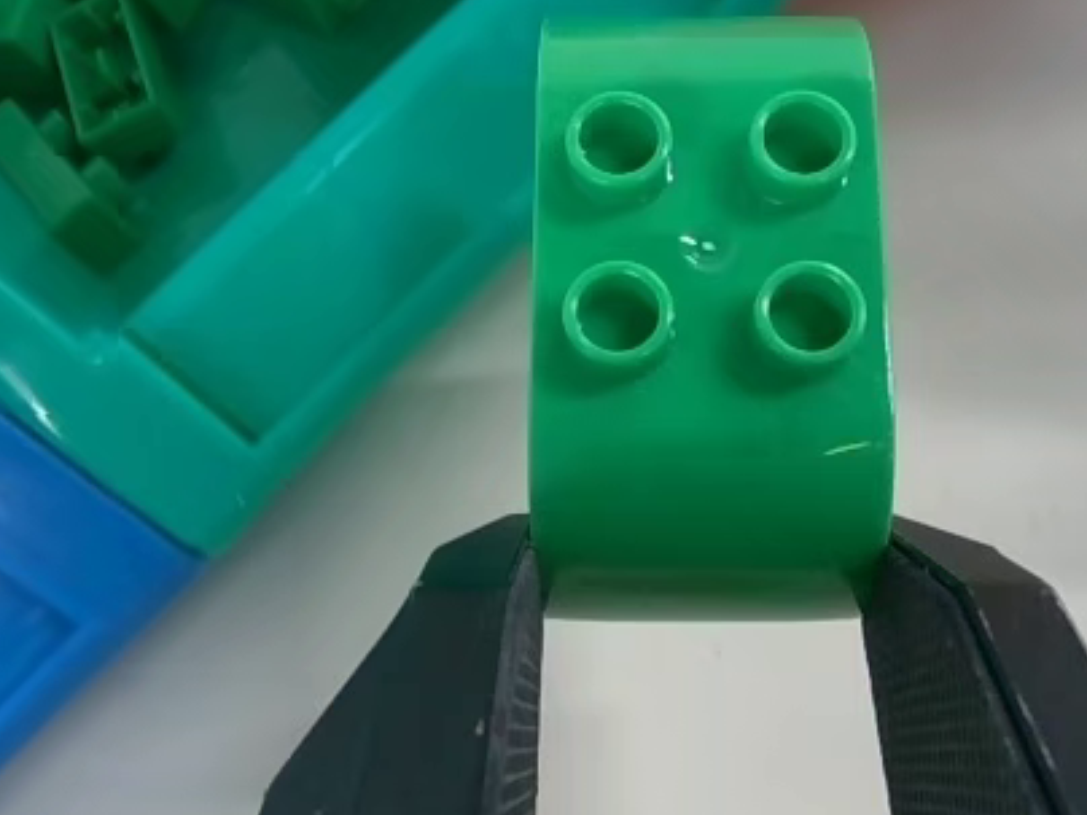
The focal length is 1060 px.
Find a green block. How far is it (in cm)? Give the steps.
Location: (708, 324)
Opposite edges: (713, 22), (713, 614)
Span in pixels = 614 - 22 = 592 px
Real span ~ 5.2 cm
Distance = focal length * real span / span in pixels = 1060 * 5.2 / 592 = 9.3 cm
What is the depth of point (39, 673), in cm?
14.1
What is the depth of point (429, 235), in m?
0.143
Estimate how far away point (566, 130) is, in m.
0.089
